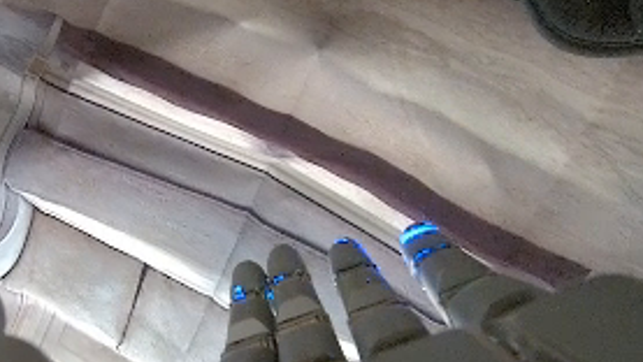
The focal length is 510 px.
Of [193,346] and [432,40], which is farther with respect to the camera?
[193,346]

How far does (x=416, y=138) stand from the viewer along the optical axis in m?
0.537

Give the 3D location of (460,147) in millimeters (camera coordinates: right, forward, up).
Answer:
(119, 538, 25)

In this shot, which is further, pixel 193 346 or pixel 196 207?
pixel 193 346

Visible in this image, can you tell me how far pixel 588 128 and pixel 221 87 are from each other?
328mm

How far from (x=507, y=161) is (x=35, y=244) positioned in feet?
1.774

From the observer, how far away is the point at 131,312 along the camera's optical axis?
2.105 ft

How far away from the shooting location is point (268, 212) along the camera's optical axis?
1.928 feet

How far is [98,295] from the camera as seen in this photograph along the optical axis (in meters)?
0.633

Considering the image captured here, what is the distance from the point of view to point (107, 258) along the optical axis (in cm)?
61.5

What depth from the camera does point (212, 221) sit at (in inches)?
23.22

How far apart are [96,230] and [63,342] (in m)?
0.191

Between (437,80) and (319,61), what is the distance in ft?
0.350

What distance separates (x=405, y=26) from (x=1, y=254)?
54.5cm

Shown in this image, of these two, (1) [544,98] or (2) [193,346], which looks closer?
(1) [544,98]

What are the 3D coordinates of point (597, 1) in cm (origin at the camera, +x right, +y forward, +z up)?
(19.1, 46.8, 11.8)

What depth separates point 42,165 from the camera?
1.752 feet

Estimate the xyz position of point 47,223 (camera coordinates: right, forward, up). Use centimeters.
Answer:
(-34.5, 58.8, -4.8)

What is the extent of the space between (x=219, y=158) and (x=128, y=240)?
0.502 ft

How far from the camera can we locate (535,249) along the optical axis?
0.555m

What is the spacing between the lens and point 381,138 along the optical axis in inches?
21.24
